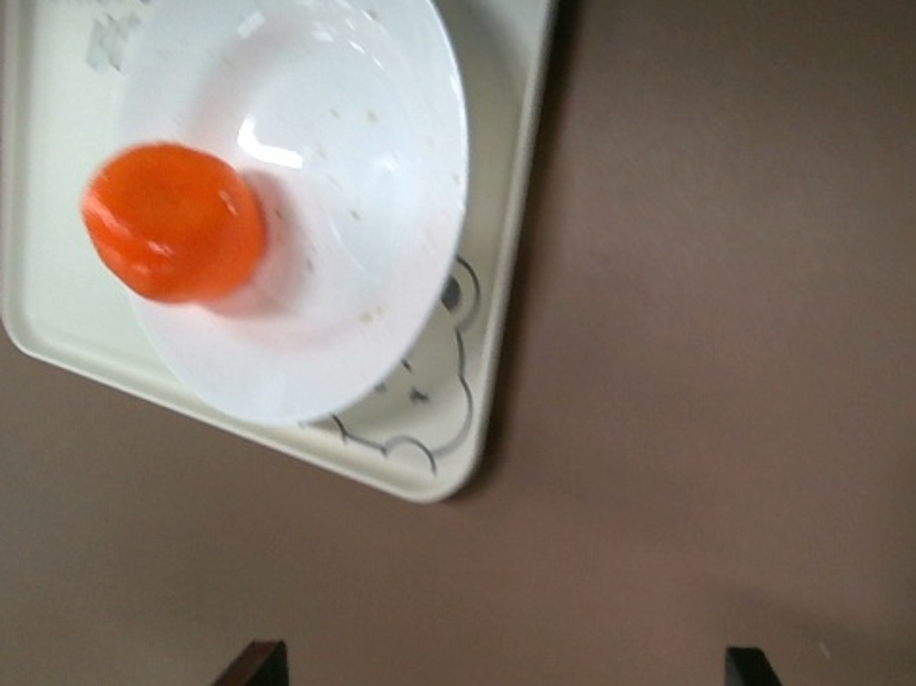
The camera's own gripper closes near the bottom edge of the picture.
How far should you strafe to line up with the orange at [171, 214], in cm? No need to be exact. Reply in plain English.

16 centimeters to the left or so.

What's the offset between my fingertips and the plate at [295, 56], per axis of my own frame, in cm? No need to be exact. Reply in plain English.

Estimate: 11 centimeters to the left, 20 centimeters up and 21 centimeters forward.

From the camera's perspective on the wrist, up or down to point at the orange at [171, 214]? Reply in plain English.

The answer is up.

